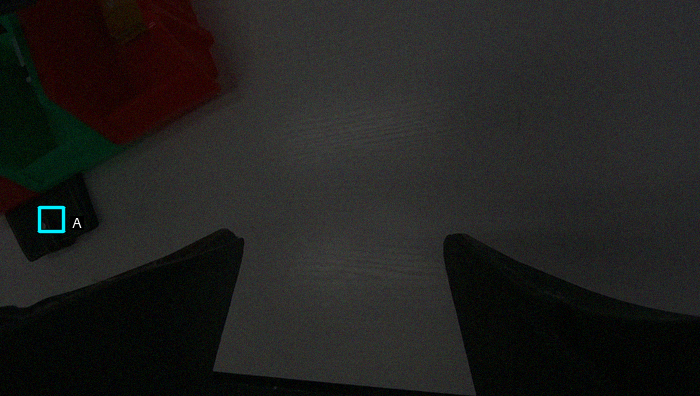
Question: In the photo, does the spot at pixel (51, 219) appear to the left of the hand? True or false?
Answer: true

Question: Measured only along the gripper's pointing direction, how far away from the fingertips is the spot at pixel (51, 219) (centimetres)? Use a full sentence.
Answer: The fingertips would draw level with the spot at pixel (51, 219) after a forward move of 14.2 cm.

